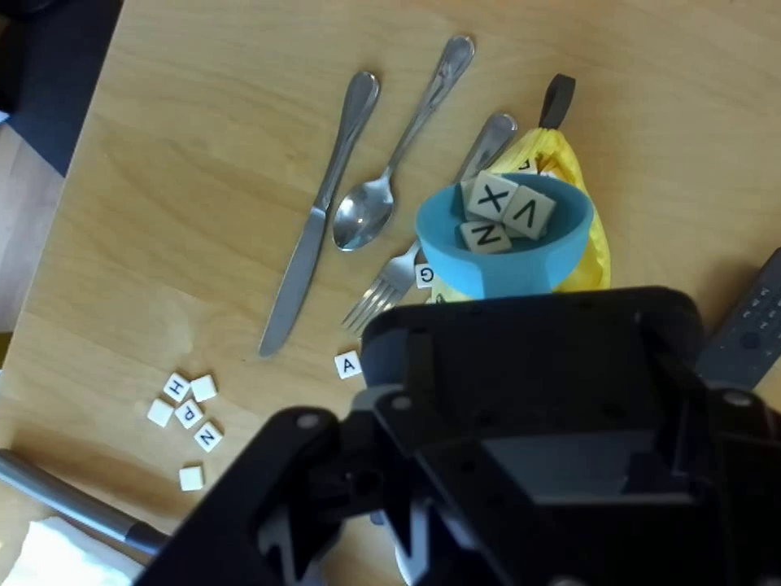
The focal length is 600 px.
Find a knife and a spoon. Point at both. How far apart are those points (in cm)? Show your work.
Knife: pixel (362, 90), depth ≈ 48.6 cm
Spoon: pixel (366, 206), depth ≈ 47.5 cm
Offset in the image plane ≈ 9.6 cm
Depth offset = 48.6 - 47.5 = 1.1 cm
Total distance = sqrt(offset in the image plane^2 + depth offset^2) = sqrt(9.6^2 + 1.1^2) = 9.7 cm
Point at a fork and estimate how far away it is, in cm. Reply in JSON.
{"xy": [387, 290], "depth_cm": 48.6}
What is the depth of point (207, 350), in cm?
51.4
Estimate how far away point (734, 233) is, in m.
0.44
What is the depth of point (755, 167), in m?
0.44
